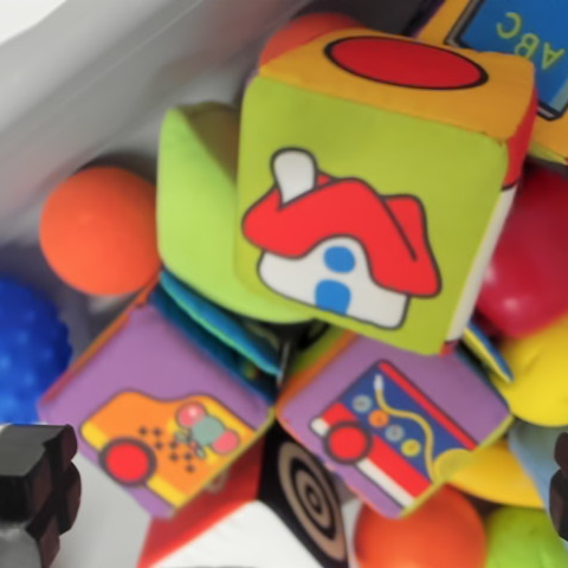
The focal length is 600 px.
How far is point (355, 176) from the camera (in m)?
0.168
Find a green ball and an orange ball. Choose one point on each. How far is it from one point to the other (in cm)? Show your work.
Green ball: pixel (523, 539), depth ≈ 32.9 cm
Orange ball: pixel (97, 233), depth ≈ 25.9 cm
Offset in the image plane ≈ 26.1 cm
Depth offset = 32.9 − 25.9 = 7.0 cm
Straight-line distance = √(offset in the image plane² + depth offset²) = √(26.1² + 7.0²) = 27.0 cm
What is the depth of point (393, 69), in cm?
17.7
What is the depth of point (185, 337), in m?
0.251
